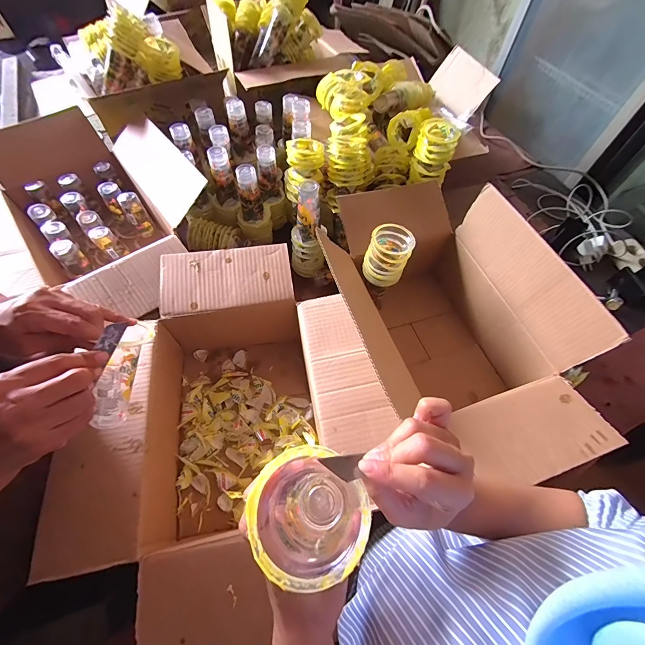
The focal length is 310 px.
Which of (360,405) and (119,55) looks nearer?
(360,405)

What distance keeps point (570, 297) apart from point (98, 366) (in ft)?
2.06

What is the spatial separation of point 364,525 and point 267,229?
0.69 meters

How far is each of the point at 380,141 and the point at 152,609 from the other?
919 mm

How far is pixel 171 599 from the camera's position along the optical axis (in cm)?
35.1

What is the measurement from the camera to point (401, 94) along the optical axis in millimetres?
803

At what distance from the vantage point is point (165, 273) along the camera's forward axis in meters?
0.55

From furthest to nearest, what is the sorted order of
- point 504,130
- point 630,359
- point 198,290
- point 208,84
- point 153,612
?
point 504,130, point 208,84, point 630,359, point 198,290, point 153,612

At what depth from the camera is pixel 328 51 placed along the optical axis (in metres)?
1.01

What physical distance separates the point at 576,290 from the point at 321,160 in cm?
51.1

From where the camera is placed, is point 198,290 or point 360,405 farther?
point 198,290

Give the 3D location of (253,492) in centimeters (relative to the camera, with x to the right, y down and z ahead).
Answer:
(-4.3, 10.7, 19.5)

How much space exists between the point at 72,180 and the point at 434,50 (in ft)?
3.79

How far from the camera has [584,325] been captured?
467mm

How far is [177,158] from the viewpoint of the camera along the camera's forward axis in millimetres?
642

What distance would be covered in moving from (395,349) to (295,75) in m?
0.87

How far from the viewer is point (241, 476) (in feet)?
1.69

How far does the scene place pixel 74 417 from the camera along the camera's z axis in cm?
26.9

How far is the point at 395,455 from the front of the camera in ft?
0.68

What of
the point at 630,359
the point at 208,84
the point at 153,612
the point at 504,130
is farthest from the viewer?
the point at 504,130

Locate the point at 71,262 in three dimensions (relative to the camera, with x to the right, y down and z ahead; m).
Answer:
(-0.506, -0.120, 0.627)

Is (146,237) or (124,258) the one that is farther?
(146,237)

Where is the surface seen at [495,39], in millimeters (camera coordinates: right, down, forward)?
(835, -1366, 1507)
